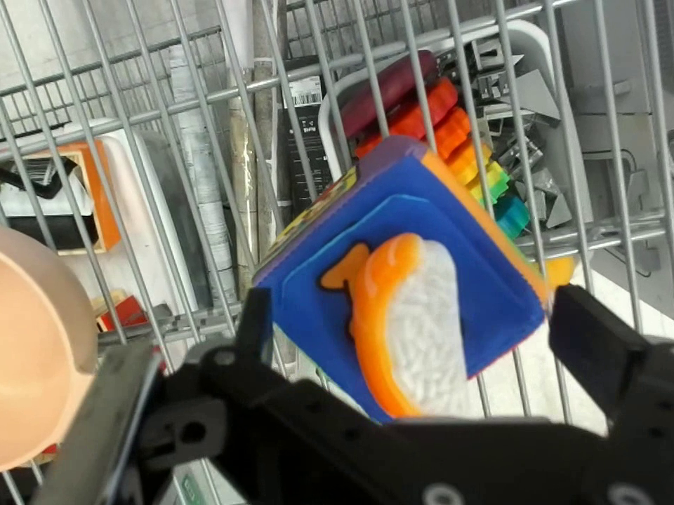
Operator: How much distance separates the camera from the spot at pixel (252, 159)? I need it in centimetres. No need to be exact. Tell me briefly.
Robot: 79 centimetres, roughly.
Operator: Could you estimate how far the spot at pixel (649, 145) is from the camera? I need it in centimetres. No need to be exact. Answer in a sentence.
Robot: It's roughly 63 centimetres from the lens.
Operator: What depth does the camera see the spot at pixel (316, 92) at? I need it in centimetres. No need to be exact. Tell me briefly.
Robot: Around 69 centimetres.
Operator: what is distance of the spot at pixel (142, 428) to the camera
I need it in centimetres. No need to be exact. Tell me briefly.
Robot: 10 centimetres.
Operator: Need the farther of the spot at pixel (642, 418) and the spot at pixel (29, 25) from the camera. Answer in a sentence.
Robot: The spot at pixel (29, 25) is the farther one.
Operator: How far is the spot at pixel (538, 112) from me, looking through this camera? I need it in centimetres. No need to be exact. Tell me briefly.
Robot: About 70 centimetres.
Operator: Taking depth into account, what's the distance between the spot at pixel (649, 145) and the spot at pixel (316, 92)? I need it in centimetres. No need to be exact. Answer in a sentence.
Robot: They're about 42 centimetres apart.
Operator: Roughly how far is the spot at pixel (29, 25) from the spot at pixel (538, 112) in the actual scene? I need it in centimetres. No need to be exact. Answer in a sentence.
Robot: It's about 88 centimetres.
